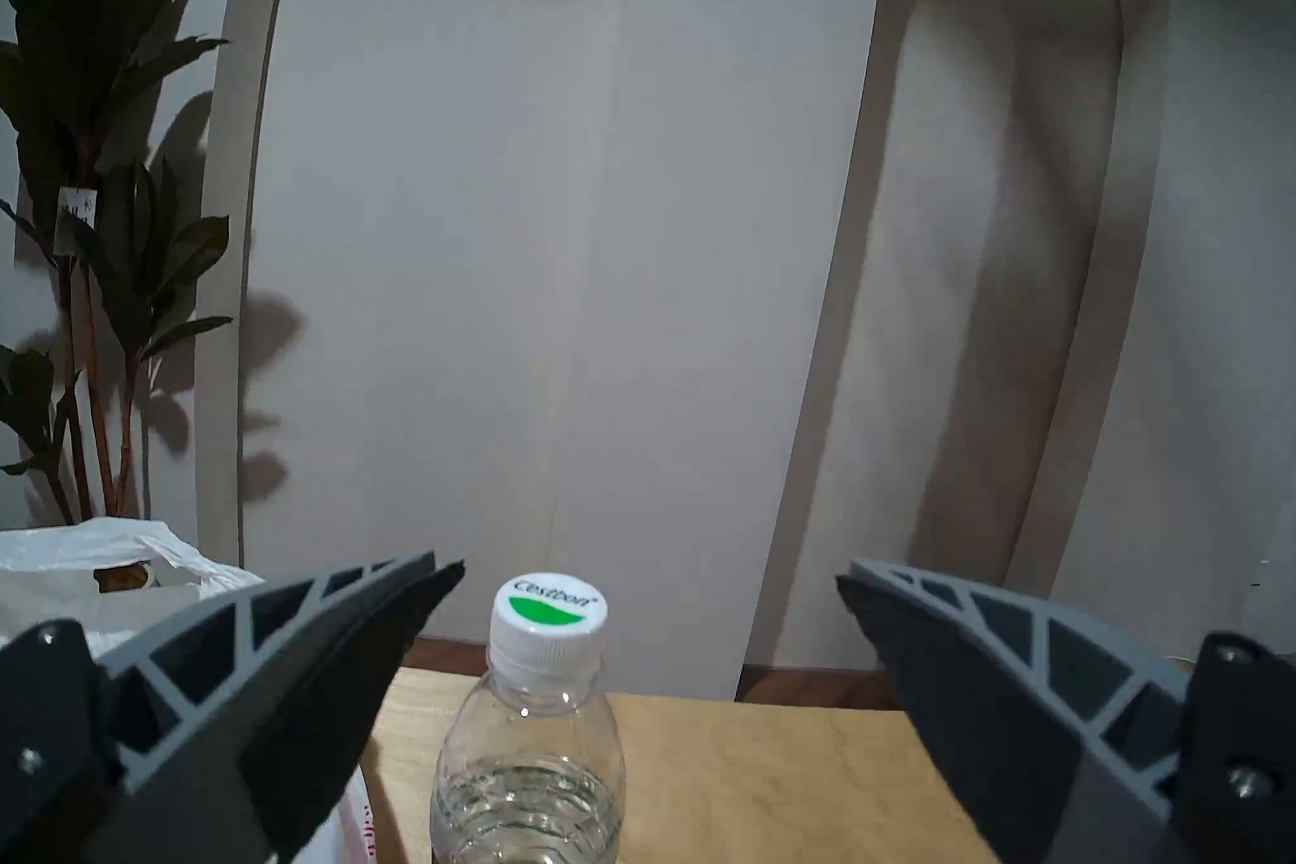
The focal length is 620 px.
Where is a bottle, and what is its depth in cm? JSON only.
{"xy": [526, 817], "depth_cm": 16.4}
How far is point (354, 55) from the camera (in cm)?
129.5
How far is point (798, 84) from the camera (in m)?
1.21
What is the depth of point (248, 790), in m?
0.06
